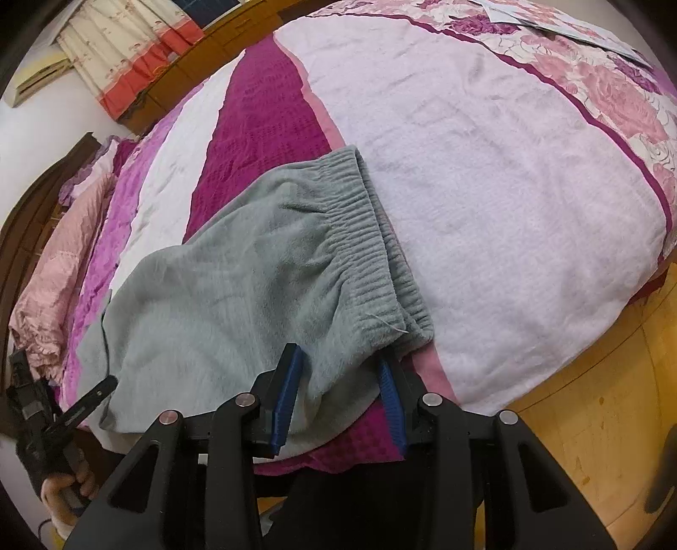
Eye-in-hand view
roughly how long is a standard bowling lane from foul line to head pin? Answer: It's 60 feet, or about 18.3 m.
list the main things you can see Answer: A grey garment, a bed with a striped cover, pillows, a curtain, black gripper jaws, another gripper held by a hand, and a wooden floor.
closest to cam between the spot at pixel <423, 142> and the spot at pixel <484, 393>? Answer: spot at pixel <484, 393>
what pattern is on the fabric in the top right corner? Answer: pink and purple flowers
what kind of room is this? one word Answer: bedroom
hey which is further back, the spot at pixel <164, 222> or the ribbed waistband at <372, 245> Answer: spot at pixel <164, 222>
